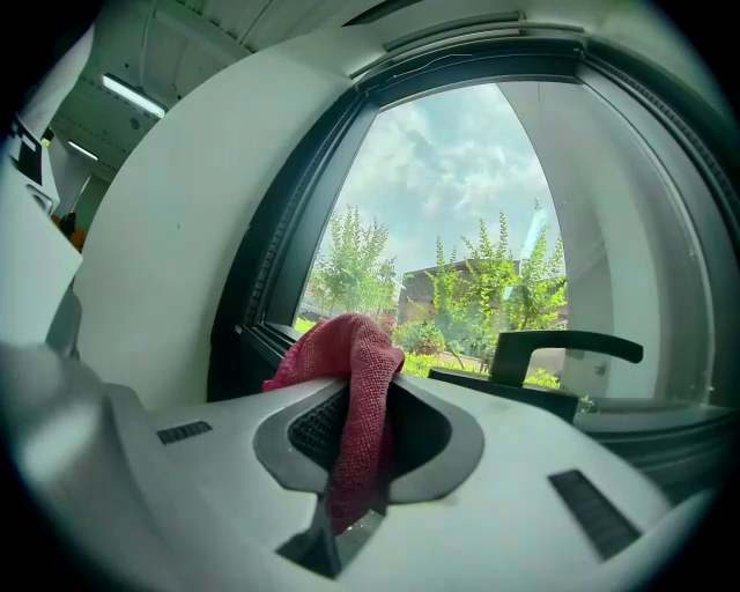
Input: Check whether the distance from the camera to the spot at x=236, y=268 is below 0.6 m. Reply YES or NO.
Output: YES
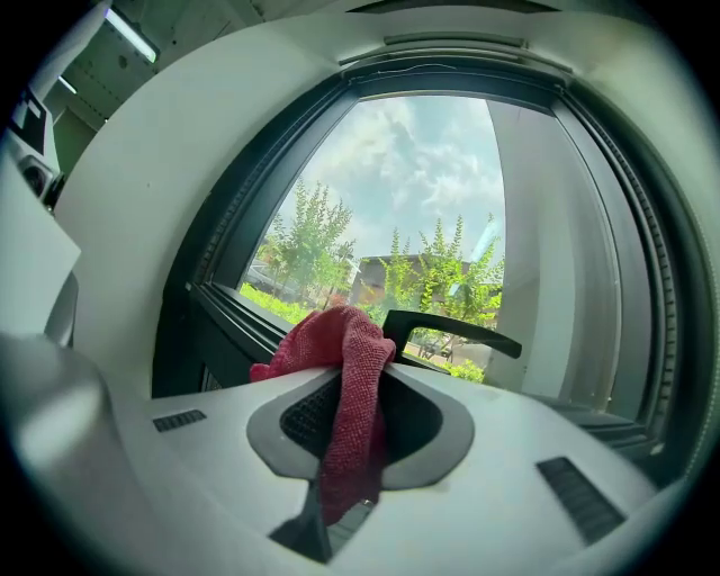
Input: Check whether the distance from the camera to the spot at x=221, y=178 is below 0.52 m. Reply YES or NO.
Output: YES
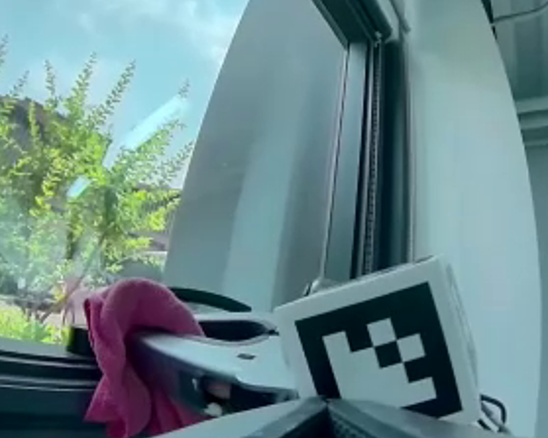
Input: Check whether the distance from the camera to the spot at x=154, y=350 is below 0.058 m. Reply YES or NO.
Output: NO
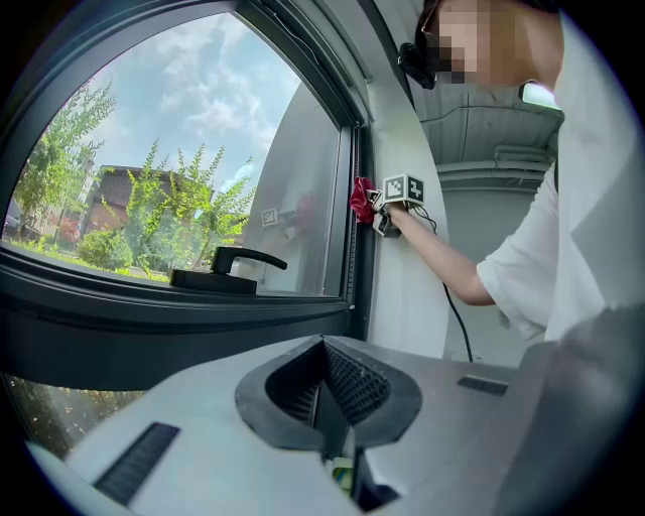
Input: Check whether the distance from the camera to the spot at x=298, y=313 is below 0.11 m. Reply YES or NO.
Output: NO
